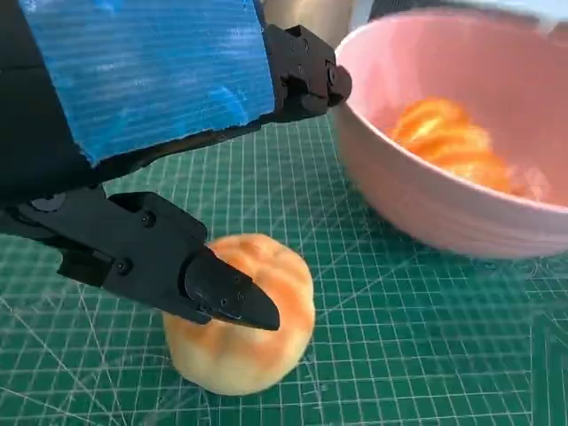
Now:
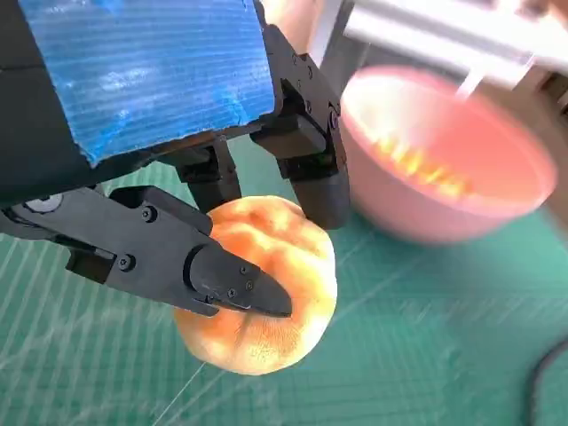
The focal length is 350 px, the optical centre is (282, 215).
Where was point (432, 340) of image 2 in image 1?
[523, 290]
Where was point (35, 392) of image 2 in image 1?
[59, 334]
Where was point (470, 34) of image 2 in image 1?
out of view
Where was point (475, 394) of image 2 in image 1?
out of view
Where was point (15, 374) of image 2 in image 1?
[40, 314]
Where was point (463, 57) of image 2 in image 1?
out of view
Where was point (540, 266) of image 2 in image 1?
out of view
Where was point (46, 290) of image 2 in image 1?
hidden
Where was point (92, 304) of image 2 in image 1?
hidden
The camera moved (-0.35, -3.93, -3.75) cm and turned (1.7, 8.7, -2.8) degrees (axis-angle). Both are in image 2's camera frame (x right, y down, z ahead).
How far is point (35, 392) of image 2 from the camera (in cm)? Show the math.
In image 1: (59, 334)
Lens distortion: small
With the camera's turn undone = (59, 334) rotated by (-1.7, -8.7, 2.8) degrees = (-35, 347)
Parallax in x = -35 - 35 = -70 px
Pixels from centre = -35 - 282 = -317 px
Depth = (focal length · move right - pixels from centre · move ahead) / parallax = (350 · (-0.35) - (-317) · (-3.75)) / (-70) = (-122.5 - 1188.75) / (-70) = -1311.25 / (-70) = 18.7 cm
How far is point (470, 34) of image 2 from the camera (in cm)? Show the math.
In image 1: out of view, so can't triangulate
Depth by eye ≈ 90.2 cm
